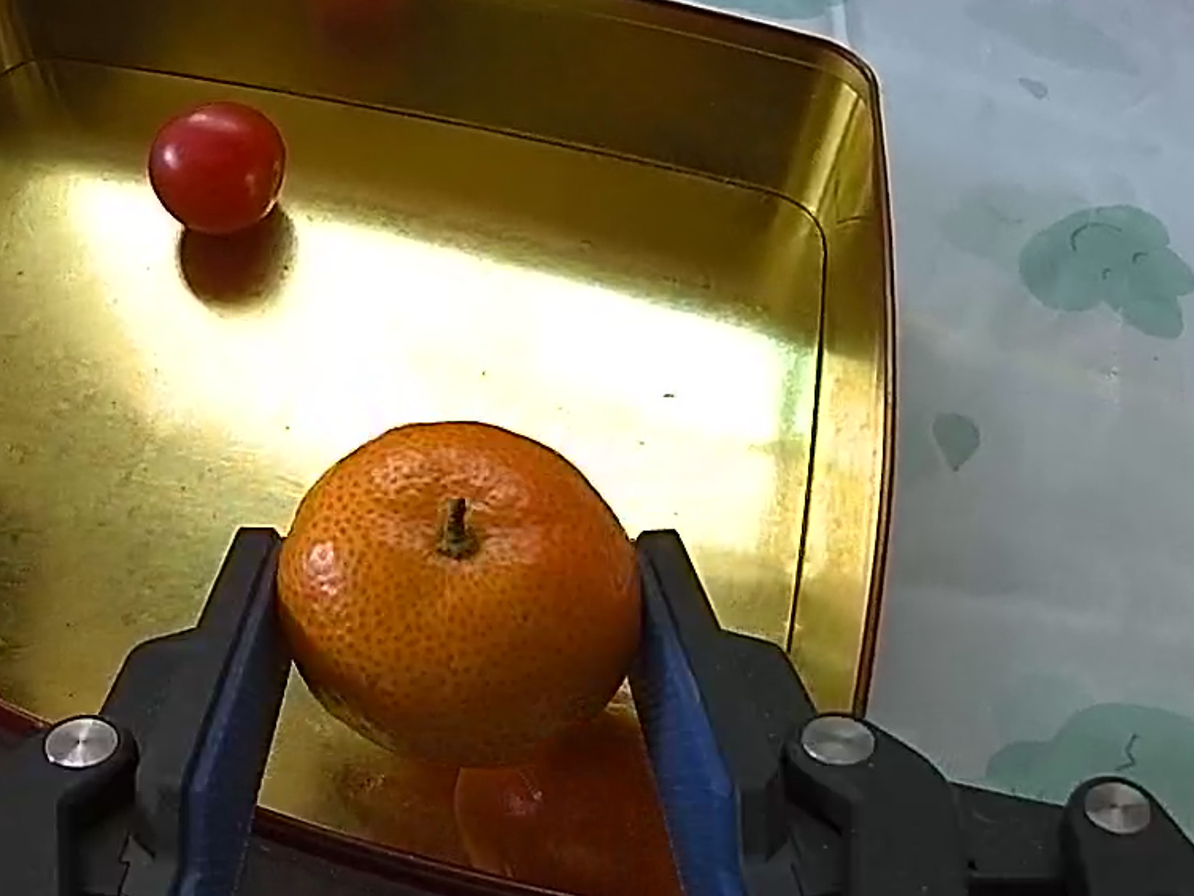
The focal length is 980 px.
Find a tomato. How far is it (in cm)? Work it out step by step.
Pixel: (218, 156)
Edge pixels: (216, 102), (216, 234)
Span in the image = 234 - 102 = 132 px
Physical span ≈ 3.0 cm
Depth = focal length * physical span / span in the image = 980 * 3.0 / 132 = 22.3 cm
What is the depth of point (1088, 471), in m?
0.184
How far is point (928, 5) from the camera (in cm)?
30.2
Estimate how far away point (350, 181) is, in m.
0.237
